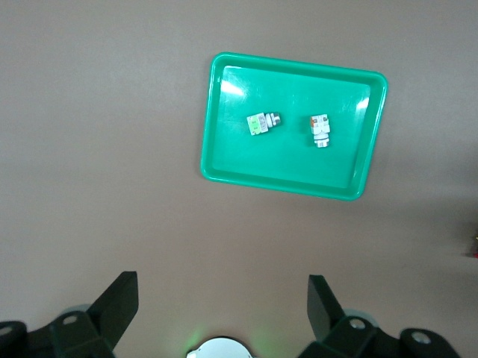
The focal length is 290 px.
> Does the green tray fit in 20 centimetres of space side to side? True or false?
false
